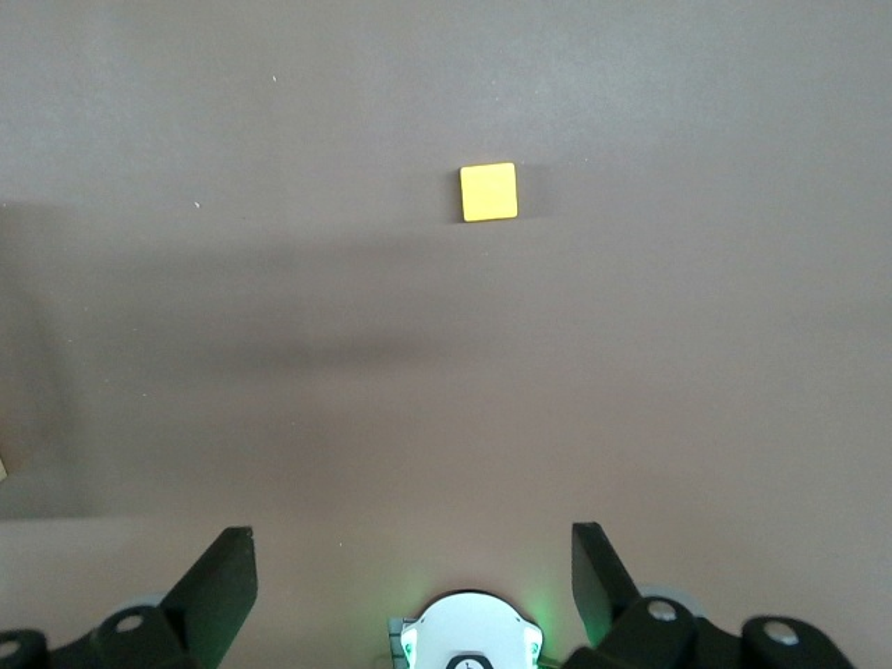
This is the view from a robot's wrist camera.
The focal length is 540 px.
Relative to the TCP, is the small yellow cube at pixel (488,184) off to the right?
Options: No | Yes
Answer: Yes
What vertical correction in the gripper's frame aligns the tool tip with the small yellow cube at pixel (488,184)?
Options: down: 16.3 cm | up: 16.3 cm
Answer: up: 16.3 cm
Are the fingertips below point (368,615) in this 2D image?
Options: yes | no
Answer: no
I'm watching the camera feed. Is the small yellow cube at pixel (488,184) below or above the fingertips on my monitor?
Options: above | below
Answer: above
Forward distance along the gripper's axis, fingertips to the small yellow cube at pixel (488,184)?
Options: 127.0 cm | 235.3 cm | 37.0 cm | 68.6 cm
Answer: 37.0 cm
